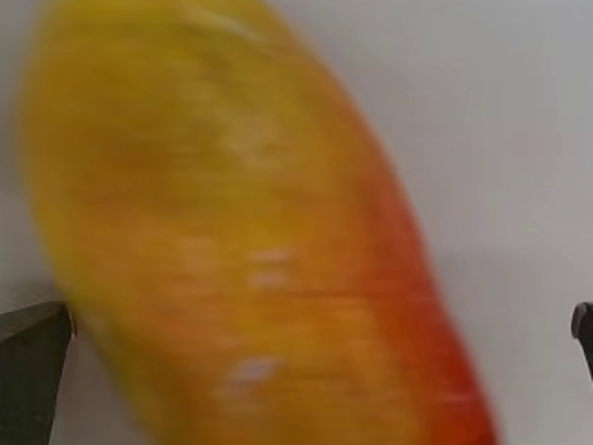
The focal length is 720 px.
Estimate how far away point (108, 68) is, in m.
0.087
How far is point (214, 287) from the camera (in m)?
0.081
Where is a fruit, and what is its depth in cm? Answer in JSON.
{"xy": [272, 372], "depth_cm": 8.1}
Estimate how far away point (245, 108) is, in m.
0.087
